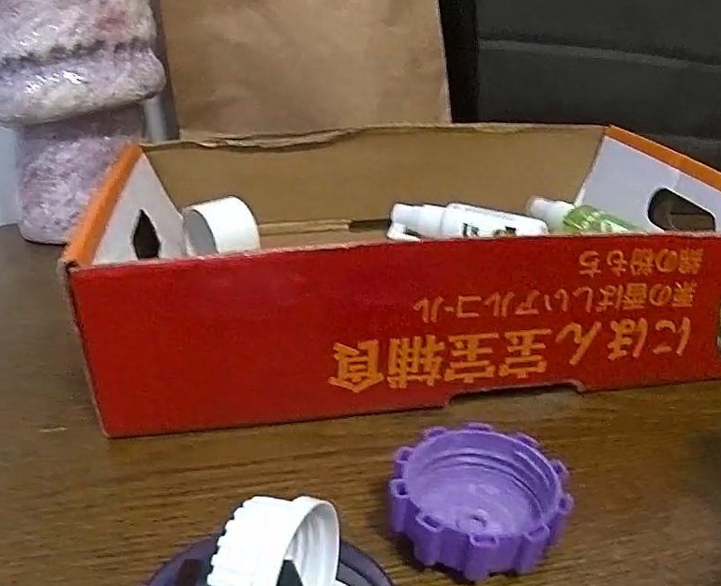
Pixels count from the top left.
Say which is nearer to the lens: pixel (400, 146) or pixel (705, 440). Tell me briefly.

Pixel (705, 440), I think.

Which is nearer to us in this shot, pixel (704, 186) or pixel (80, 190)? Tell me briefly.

Pixel (704, 186) is in front.

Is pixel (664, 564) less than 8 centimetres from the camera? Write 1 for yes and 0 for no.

0

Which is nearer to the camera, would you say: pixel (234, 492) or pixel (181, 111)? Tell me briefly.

Pixel (234, 492).

